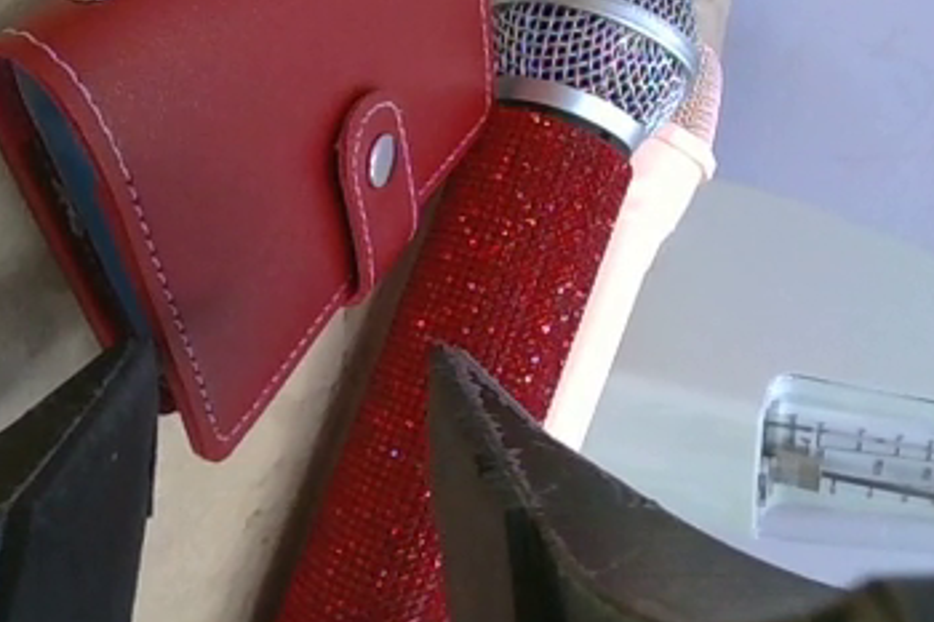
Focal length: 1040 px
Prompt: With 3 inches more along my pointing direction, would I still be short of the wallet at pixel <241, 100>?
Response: no

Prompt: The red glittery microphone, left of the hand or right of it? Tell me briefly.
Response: My answer: right.

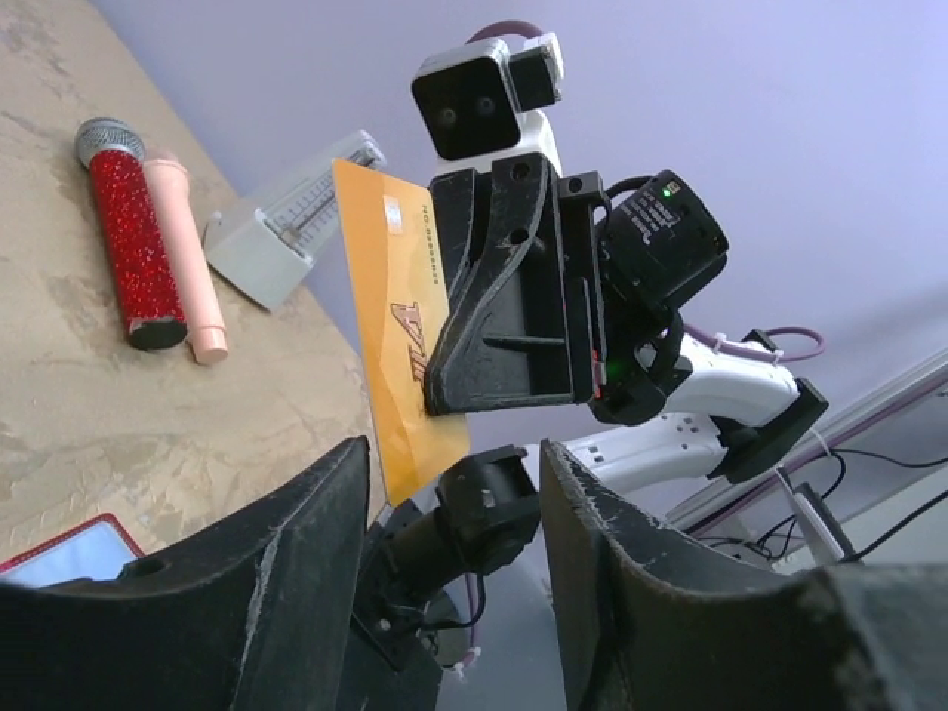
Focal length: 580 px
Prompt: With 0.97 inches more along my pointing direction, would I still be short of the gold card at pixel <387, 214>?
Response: yes

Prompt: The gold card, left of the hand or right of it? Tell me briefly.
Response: My answer: left.

